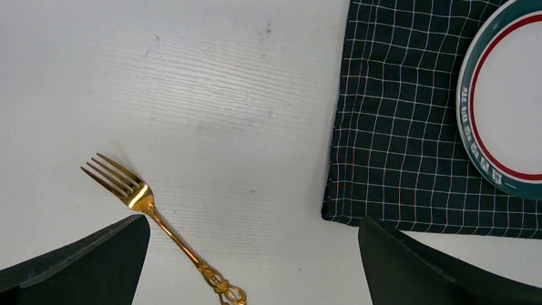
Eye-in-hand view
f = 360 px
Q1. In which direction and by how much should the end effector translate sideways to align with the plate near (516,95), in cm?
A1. 24.5 cm to the right

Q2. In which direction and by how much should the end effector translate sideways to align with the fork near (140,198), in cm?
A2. 10.9 cm to the left

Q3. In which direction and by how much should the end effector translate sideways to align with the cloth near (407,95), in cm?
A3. 13.5 cm to the right

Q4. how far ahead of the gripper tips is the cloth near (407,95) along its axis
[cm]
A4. 19.0 cm

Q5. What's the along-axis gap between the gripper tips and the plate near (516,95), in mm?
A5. 199 mm

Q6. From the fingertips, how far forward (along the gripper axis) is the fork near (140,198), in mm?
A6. 112 mm

